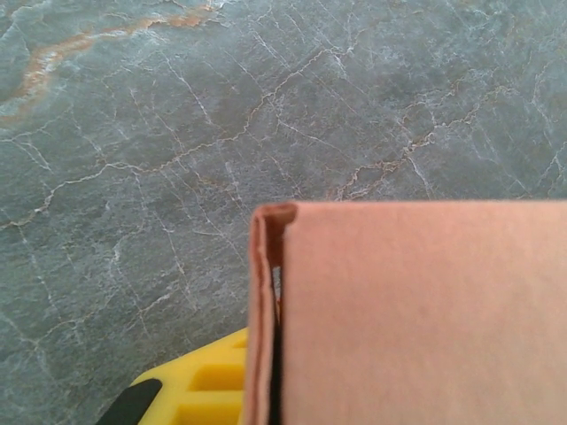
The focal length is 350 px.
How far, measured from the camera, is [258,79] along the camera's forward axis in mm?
149

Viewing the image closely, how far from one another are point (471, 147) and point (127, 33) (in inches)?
7.29

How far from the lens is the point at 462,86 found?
0.214m

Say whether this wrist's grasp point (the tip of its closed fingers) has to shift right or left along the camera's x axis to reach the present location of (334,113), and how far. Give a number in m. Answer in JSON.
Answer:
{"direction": "right", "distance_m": 0.024}

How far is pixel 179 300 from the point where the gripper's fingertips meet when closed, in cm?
3.8

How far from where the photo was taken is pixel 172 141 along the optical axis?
0.124m

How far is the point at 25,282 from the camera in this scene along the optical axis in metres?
0.095

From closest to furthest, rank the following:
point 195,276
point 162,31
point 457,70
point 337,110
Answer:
point 195,276
point 162,31
point 337,110
point 457,70

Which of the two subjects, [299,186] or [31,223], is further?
[299,186]

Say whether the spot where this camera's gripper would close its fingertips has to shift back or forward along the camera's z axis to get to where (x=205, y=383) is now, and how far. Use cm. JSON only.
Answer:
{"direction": "back", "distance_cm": 2.4}

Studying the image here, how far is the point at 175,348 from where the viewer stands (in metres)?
0.106

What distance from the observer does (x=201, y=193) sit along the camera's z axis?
0.406ft

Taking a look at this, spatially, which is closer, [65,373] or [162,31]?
[65,373]

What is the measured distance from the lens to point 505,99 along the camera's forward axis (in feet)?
0.760

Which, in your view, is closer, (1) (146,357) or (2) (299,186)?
(1) (146,357)

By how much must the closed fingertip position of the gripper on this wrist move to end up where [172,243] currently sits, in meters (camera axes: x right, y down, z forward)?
(-0.036, -0.025, 0.021)

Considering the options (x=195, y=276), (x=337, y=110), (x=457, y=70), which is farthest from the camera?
(x=457, y=70)

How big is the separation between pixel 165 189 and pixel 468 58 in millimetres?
217

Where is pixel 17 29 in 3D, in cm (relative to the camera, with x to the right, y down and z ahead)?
(-8.5, -6.0, 11.3)

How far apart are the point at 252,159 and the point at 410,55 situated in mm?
129

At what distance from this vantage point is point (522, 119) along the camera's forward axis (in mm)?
233

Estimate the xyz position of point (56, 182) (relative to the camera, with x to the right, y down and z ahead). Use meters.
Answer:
(-0.068, -0.009, 0.105)

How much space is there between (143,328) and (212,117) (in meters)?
0.079

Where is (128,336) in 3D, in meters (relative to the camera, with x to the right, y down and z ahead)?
(-0.044, 0.036, 0.102)

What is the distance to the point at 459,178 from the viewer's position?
0.187 meters

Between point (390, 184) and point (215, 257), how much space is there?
9.1 cm

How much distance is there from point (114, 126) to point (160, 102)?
1.9 centimetres
